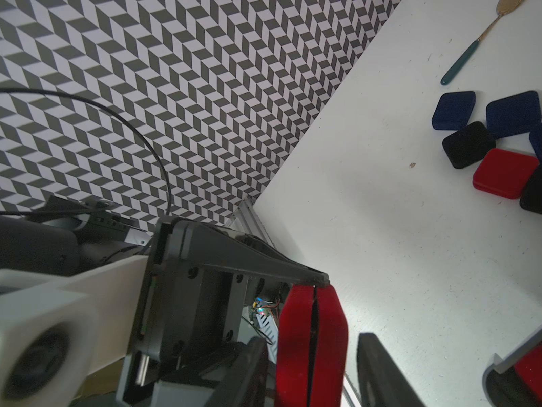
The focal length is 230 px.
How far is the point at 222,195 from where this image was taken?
67.6 cm

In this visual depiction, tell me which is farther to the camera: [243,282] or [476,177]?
[476,177]

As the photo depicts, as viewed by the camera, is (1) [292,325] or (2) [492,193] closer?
(1) [292,325]

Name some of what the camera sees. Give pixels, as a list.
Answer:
- red brooch box (310, 334)

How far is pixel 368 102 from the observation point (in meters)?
0.505

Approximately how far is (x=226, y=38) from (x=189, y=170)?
0.940ft

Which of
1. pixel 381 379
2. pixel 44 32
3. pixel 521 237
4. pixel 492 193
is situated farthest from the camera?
pixel 44 32

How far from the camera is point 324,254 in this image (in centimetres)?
44.7

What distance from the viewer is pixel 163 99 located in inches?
19.92

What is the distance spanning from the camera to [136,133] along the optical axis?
50.3cm

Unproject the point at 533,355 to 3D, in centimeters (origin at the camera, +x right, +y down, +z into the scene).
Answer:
(17.0, 9.2, 12.3)

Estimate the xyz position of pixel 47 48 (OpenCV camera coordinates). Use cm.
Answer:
(-35.1, -22.8, 42.0)

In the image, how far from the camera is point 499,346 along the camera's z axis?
0.234 meters

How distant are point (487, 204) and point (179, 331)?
398mm

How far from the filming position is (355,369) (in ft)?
1.107

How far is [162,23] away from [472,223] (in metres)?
0.598

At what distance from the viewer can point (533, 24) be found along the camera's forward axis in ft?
1.068

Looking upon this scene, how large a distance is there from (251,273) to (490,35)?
1.837ft
